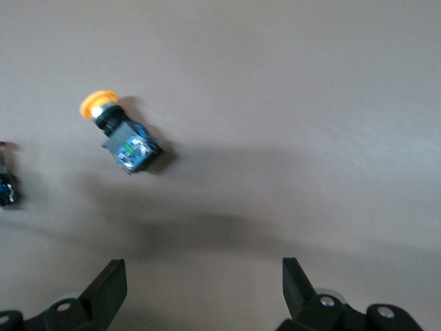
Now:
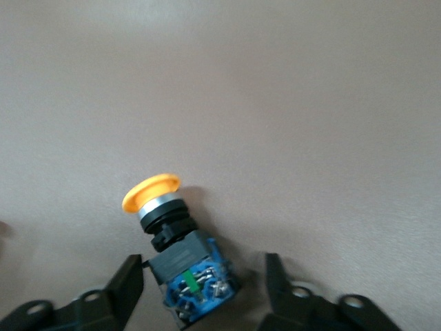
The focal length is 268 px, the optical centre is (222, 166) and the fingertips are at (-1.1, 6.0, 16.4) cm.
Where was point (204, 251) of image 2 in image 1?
[133, 132]
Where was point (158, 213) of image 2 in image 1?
[104, 115]
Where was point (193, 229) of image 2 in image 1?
[125, 120]
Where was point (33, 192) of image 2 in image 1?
[24, 119]
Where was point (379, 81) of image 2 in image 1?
out of view
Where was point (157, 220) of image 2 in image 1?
[104, 119]
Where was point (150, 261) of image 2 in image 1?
[106, 144]
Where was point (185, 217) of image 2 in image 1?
[121, 115]
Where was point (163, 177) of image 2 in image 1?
[102, 93]
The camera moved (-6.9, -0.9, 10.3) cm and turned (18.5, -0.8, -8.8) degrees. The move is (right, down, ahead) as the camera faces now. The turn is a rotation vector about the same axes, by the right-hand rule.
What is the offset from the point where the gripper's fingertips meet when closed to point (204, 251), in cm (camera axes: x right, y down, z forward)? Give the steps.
Match in image 1: (133, 132)
Lens distortion: small
Without the rotation = (133, 132) rotated by (-18.5, 0.8, 8.8) degrees = (136, 206)
Parallax in x = 136 − 204 = -68 px
Pixels from centre = 136 − 222 = -86 px
Depth = (focal length × move right − pixels from centre × move ahead) ÷ parallax = (268 × (-6.9) − (-86) × 10.3) ÷ (-68) = (-1849.2 − (-885.8)) ÷ (-68) = -963.4 ÷ (-68) = 14.2 cm
Right of the camera = (x − centre x) × depth ÷ focal length = (204 − 222) × 14.2 ÷ 268 = -1.0 cm
Down from the camera = (y − centre y) × depth ÷ focal length = (251 − 166) × 14.2 ÷ 268 = 4.5 cm
Offset = (right, down, depth) − fingertips = (-1.0, 4.5, 14.2) − (-1.1, 6.0, 16.4) = (0.1, -1.5, -2.2) cm
Between the fingers? maybe
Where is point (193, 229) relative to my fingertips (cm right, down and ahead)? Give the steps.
Match in image 1: (125, 120)
Lens distortion: small
Without the rotation = (125, 120) rotated by (-18.5, 0.8, 8.8) degrees = (132, 193)
Parallax in x = 132 − 193 = -61 px
Pixels from centre = 132 − 222 = -90 px
Depth = (focal length × move right − pixels from centre × move ahead) ÷ parallax = (268 × (-6.9) − (-90) × 10.3) ÷ (-61) = (-1849.2 − (-927)) ÷ (-61) = -922.2 ÷ (-61) = 15.1 cm
Right of the camera = (x − centre x) × depth ÷ focal length = (193 − 222) × 15.1 ÷ 268 = -1.6 cm
Down from the camera = (y − centre y) × depth ÷ focal length = (229 − 166) × 15.1 ÷ 268 = 3.5 cm
Offset = (right, down, depth) − fingertips = (-1.6, 3.5, 15.1) − (-1.1, 6.0, 16.4) = (-0.5, -2.5, -1.3) cm
Between the fingers? no
